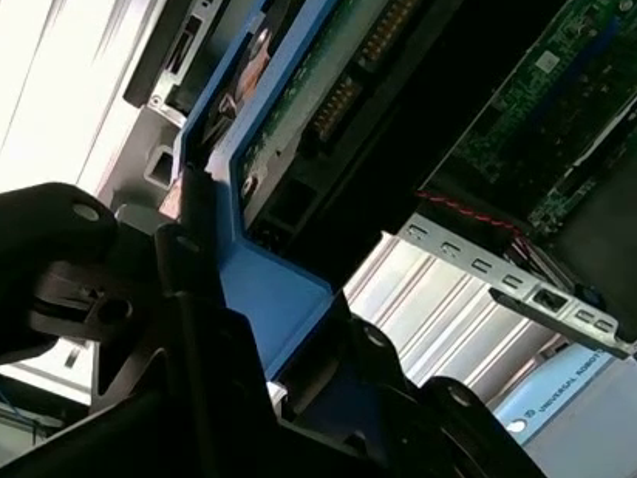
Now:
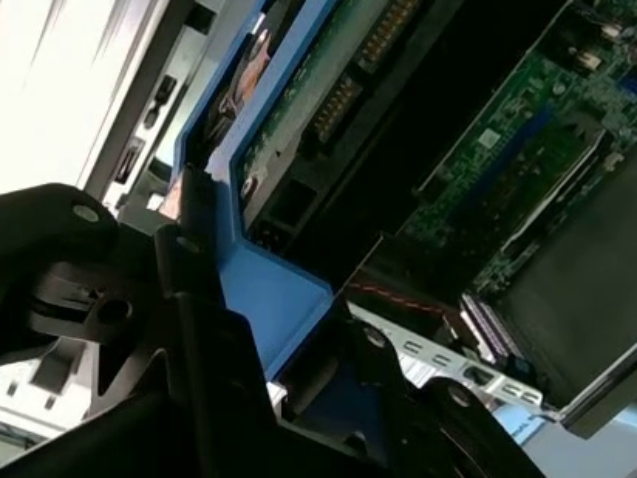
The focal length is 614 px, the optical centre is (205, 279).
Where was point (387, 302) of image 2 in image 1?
[455, 215]
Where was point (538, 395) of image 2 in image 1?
[613, 323]
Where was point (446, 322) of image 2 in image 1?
[515, 241]
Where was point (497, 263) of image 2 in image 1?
[549, 203]
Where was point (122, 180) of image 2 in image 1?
[176, 68]
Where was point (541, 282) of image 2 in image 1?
[599, 220]
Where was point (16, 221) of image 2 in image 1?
on the gripper
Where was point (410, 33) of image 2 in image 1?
moved
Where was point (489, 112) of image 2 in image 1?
[549, 32]
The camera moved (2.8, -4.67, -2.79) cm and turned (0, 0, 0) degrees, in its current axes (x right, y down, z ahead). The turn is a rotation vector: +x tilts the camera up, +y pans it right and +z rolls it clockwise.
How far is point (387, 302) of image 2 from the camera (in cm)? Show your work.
Same point in image 1: (455, 215)
Lens distortion: small
Corrected for the turn = (455, 215) rotated by (0, 0, 0) degrees = (455, 215)
Shift in y = 215 - 302 = -87 px
Pixels from centre = 215 - 279 = -64 px
Depth = (focal length * move down - pixels from centre * move ahead) / shift = (614 * (-4.67) - (-64) * (-2.79)) / (-87) = (-2867.38 - 178.56) / (-87) = -3045.94 / (-87) = 35.0 cm
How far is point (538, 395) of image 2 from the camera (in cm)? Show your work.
Same point in image 1: (613, 323)
Lens distortion: small
Corrected for the turn = (613, 323) rotated by (0, 0, 0) degrees = (613, 323)
Shift in x = 613 - 538 = 75 px
Pixels from centre = 613 - 205 = 408 px
Depth = (focal length * move right - pixels from centre * move ahead) / shift = (614 * 2.8 - 408 * (-2.79)) / 75 = (1719.2 - (-1138.32)) / 75 = 2857.52 / 75 = 38.1 cm
